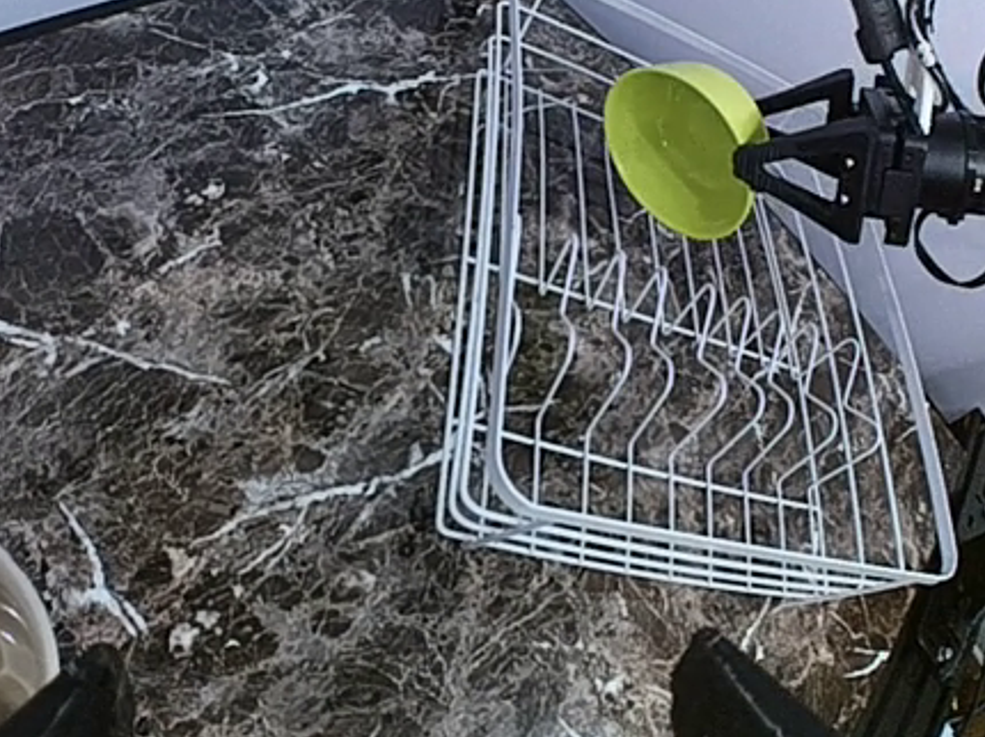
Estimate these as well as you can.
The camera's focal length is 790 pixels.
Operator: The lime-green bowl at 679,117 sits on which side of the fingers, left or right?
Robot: right
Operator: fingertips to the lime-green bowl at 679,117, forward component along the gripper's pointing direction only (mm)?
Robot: 368mm
